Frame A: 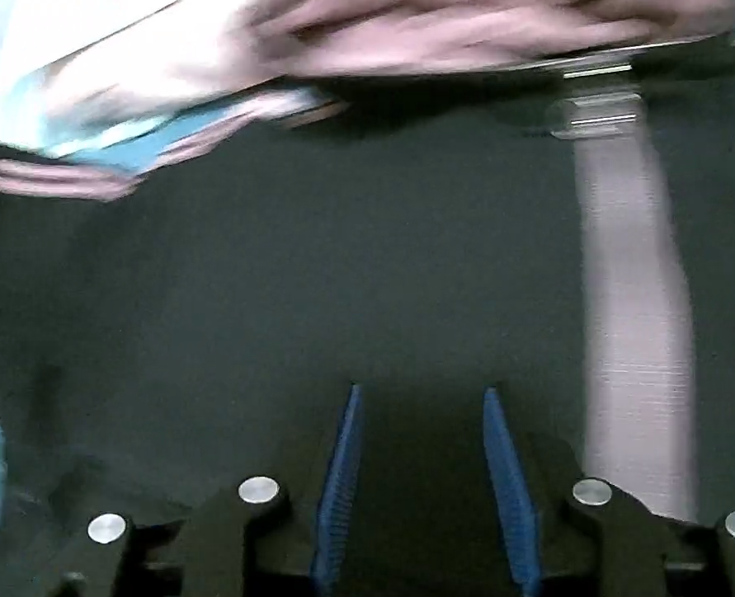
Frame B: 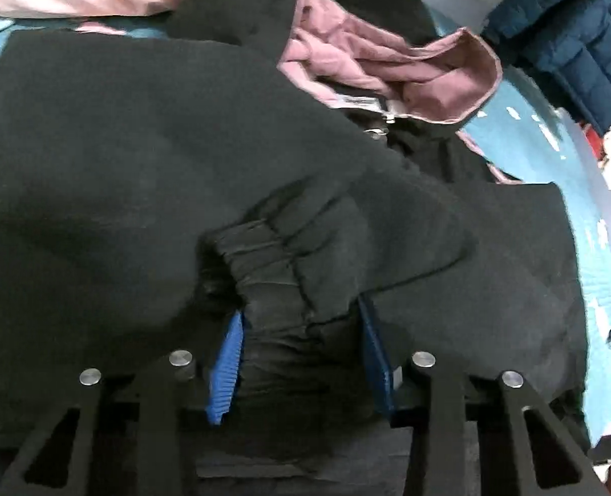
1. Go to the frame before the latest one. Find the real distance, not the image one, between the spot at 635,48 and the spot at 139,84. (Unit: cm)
It comes to 40.6 centimetres.
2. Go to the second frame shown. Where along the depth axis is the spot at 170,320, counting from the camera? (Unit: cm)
The spot at 170,320 sits about 10.3 centimetres away.
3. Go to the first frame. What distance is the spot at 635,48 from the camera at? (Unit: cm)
21.3 centimetres, roughly.
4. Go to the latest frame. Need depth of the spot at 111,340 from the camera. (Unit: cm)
Roughly 9.3 centimetres from the viewpoint.
